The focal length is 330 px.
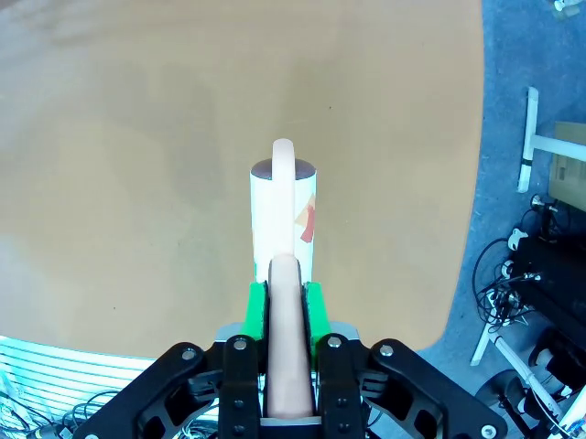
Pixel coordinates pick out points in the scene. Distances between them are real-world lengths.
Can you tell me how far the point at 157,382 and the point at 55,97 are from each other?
1.237 feet

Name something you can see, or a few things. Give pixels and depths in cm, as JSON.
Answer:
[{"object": "table", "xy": [129, 137], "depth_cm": 33.2}, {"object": "lint roller", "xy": [282, 213], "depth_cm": 20.0}]

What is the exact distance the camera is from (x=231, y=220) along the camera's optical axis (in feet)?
1.231

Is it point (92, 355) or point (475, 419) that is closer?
point (475, 419)

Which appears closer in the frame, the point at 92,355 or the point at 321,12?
the point at 321,12

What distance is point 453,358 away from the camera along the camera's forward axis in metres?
1.525

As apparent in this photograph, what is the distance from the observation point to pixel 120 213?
1.174ft

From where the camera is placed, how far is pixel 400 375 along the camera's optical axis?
102mm

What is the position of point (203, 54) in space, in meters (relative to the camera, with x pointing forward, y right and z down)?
(0.312, -0.096, -0.182)

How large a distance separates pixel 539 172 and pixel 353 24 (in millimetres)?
1414

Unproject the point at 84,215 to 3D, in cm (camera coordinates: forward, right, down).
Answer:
(35.3, -25.8, -1.2)

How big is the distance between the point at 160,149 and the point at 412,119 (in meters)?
0.290

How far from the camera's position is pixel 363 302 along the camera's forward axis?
0.430 meters

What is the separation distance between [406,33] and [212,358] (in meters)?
0.378

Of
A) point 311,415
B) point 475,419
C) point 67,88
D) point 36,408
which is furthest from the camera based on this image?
point 36,408

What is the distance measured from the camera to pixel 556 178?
1.202m

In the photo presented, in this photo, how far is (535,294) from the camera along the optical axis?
1.152m

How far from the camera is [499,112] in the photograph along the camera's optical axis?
113.1cm
